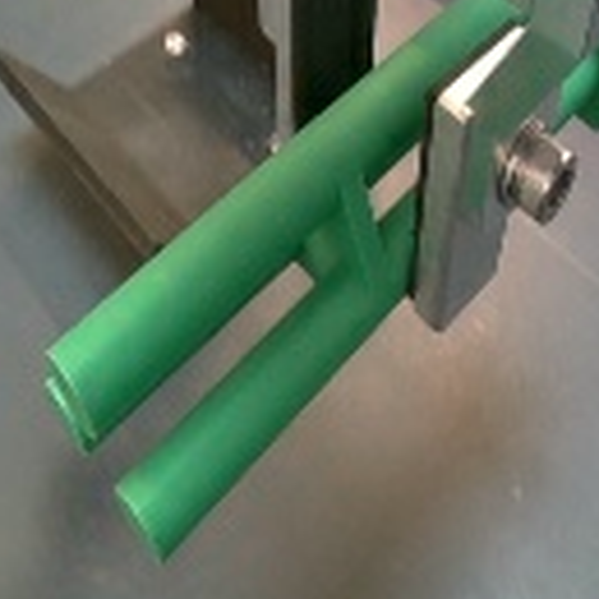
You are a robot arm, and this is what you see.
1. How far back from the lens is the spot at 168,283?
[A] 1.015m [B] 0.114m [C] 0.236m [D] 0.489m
B
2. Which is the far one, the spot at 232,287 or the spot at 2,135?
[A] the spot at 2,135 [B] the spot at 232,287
A
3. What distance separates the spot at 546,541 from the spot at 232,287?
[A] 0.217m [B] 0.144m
B
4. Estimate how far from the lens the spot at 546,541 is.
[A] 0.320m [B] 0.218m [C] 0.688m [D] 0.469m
B
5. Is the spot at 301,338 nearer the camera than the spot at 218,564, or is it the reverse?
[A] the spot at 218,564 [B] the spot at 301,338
B
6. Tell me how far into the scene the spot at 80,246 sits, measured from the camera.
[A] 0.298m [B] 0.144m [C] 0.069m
A
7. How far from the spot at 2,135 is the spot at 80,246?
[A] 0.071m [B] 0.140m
A
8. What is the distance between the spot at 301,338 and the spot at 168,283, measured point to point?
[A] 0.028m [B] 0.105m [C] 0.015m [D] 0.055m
A
